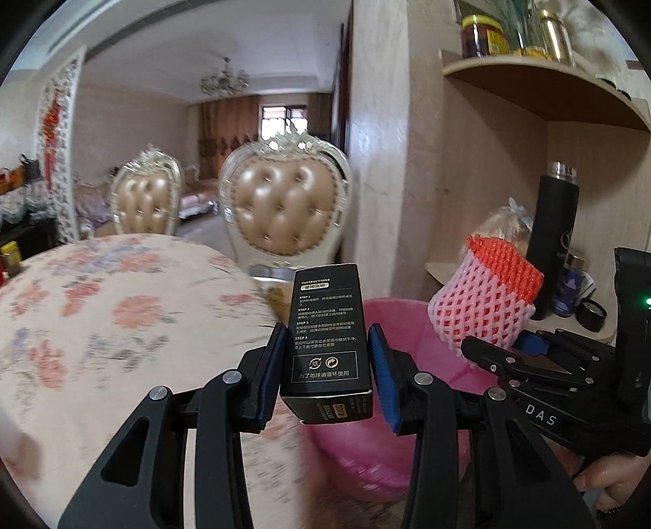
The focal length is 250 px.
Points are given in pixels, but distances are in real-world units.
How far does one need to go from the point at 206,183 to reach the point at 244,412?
19.388 ft

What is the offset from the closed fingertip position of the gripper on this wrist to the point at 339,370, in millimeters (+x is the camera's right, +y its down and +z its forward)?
(5, 8, -31)

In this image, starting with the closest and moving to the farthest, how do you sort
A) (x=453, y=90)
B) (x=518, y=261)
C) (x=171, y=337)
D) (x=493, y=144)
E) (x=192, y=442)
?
1. (x=192, y=442)
2. (x=518, y=261)
3. (x=171, y=337)
4. (x=453, y=90)
5. (x=493, y=144)

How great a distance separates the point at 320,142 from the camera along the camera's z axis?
0.915 metres

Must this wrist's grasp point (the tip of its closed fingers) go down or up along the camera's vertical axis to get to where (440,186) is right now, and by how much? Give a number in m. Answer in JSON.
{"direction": "up", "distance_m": 0.178}

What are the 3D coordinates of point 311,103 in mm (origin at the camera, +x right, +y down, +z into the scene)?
(-331, -3358, 4316)

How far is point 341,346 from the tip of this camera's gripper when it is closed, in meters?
0.022

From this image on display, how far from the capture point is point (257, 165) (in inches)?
36.07

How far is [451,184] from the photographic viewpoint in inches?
15.08

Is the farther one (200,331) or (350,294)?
(200,331)

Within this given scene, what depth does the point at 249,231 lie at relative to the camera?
0.965 meters

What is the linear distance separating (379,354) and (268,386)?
47 millimetres

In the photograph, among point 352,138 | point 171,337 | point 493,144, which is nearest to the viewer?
point 171,337

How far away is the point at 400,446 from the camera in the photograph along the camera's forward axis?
0.141 metres

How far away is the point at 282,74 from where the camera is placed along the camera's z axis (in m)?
3.436

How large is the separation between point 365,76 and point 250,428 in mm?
1023

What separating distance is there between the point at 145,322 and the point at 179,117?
5.685 metres

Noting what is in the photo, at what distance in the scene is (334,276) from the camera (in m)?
0.147

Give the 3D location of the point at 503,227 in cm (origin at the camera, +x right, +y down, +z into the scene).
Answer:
(28.5, -6.7, 33.1)

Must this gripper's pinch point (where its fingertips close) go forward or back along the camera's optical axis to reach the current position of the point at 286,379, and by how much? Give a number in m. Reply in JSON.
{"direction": "back", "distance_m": 0.032}

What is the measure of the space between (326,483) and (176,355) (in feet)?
0.666

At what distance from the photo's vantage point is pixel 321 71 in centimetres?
316.2

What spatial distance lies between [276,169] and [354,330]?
921 mm

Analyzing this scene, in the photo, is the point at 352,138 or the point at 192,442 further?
the point at 352,138

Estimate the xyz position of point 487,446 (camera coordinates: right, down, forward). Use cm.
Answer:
(4.4, 4.9, 4.6)

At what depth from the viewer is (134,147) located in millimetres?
2831
